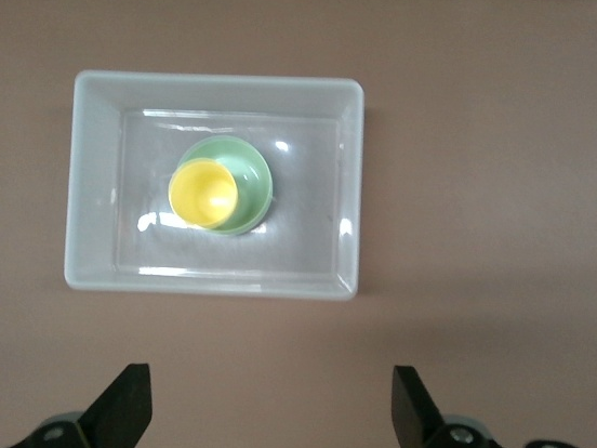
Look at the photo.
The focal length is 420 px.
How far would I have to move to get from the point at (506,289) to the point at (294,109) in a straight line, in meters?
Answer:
0.368
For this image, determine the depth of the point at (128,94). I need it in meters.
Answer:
0.515
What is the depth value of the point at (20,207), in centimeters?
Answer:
55.5
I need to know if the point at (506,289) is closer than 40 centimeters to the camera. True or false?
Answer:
False
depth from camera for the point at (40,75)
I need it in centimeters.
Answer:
56.5
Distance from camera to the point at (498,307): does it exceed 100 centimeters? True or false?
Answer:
False
